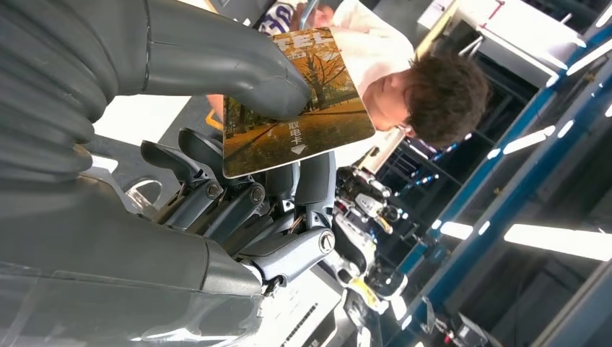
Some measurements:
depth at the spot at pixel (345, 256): 80.5 in
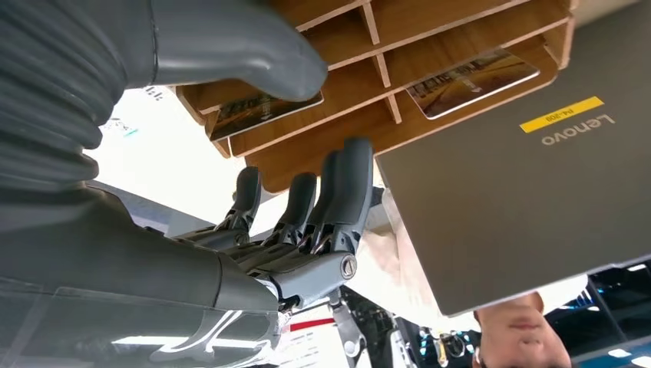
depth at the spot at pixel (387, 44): 6.6 in
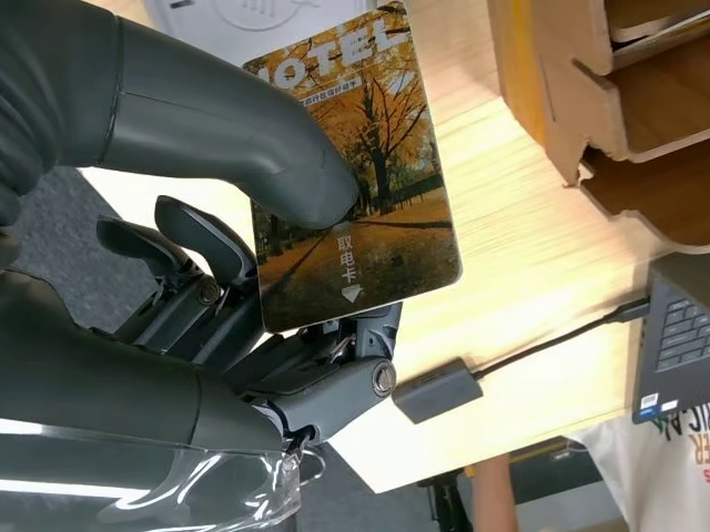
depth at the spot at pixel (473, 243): 13.1 in
